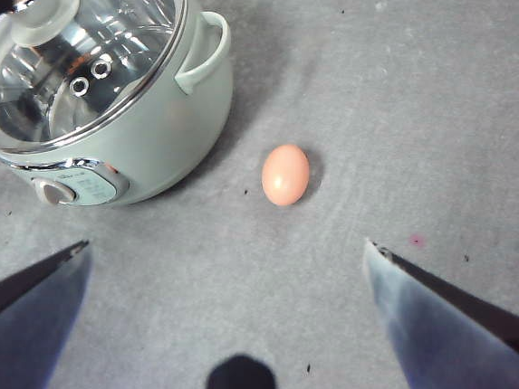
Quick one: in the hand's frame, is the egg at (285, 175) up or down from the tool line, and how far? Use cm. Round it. 6 down
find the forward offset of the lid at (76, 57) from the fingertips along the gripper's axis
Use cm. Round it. 35
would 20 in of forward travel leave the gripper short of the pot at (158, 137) no
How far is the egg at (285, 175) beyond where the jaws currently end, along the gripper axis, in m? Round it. 0.21
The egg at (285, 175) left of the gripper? no
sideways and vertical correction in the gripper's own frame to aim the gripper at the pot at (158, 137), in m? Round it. 0.07 to the left, 0.03 down
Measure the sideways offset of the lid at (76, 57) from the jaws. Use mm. 173 to the left
